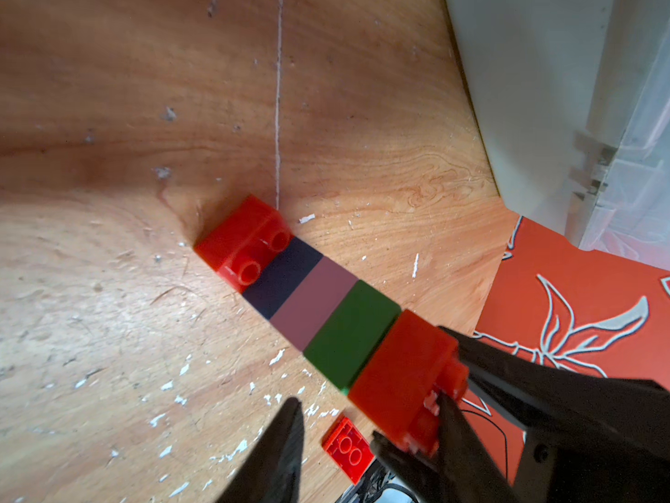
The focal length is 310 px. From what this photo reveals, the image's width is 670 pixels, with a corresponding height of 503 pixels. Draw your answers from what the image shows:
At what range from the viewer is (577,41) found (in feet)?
0.426

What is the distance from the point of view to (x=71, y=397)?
0.119 m

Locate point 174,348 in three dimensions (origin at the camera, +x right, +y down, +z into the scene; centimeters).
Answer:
(-6.7, 3.8, 14.0)

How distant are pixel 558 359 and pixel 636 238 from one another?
15.65 inches

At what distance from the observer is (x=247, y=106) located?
0.118 meters

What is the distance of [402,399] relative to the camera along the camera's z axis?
9.2cm

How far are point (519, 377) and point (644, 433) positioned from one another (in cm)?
3.5

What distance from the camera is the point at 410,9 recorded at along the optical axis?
15.5 cm

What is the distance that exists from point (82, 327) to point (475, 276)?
1.541ft

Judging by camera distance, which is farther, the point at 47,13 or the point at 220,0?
the point at 220,0

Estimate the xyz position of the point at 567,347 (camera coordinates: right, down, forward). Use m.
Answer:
(0.468, 0.179, 0.583)

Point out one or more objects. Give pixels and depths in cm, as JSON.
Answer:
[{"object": "top red brick", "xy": [399, 375], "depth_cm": 9.5}]

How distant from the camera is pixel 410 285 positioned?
298 millimetres

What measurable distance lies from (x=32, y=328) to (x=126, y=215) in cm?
4.0

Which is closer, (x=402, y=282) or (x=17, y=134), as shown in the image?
(x=17, y=134)

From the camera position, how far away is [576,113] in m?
0.168

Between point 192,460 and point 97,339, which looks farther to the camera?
point 192,460

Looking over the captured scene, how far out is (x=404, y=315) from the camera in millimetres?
101
